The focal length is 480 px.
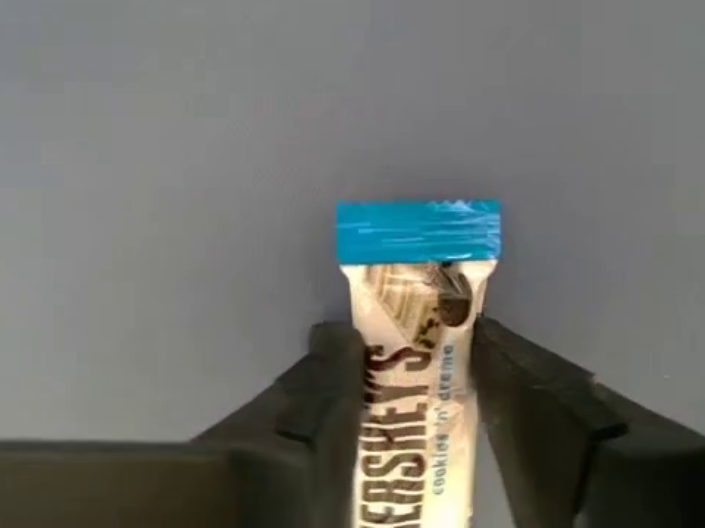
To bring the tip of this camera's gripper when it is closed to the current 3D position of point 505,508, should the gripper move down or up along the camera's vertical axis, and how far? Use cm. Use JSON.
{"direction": "down", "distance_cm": 4.1}

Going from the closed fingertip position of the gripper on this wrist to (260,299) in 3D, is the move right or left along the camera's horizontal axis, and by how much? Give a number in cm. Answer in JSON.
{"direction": "left", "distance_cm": 3.5}

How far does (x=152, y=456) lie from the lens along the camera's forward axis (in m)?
0.036

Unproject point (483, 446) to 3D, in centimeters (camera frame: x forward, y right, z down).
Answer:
(11.2, 3.2, 4.4)

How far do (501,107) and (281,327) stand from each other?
64 millimetres

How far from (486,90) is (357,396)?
6.3 cm

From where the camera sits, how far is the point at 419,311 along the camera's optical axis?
9.3 centimetres

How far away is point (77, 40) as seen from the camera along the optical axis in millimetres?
92

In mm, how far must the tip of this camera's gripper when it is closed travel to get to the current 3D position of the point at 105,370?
71

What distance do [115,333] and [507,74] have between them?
9.8 centimetres

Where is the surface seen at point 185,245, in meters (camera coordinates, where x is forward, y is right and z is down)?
(0.101, -0.035, -0.004)

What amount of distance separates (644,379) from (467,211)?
57 mm

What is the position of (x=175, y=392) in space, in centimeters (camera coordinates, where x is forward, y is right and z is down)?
(11.0, -4.0, 3.0)

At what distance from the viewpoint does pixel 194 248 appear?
0.101m

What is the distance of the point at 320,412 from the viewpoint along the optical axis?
0.215 feet

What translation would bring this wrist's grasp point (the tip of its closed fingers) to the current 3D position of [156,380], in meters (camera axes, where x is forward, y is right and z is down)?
(0.001, -0.060, 0.006)

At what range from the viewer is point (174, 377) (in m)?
0.109

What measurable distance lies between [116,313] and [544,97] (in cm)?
9.9

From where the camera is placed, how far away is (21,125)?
97mm

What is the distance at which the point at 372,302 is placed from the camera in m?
0.093

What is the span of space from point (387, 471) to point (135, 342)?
2.45 inches

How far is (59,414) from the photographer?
0.374 ft
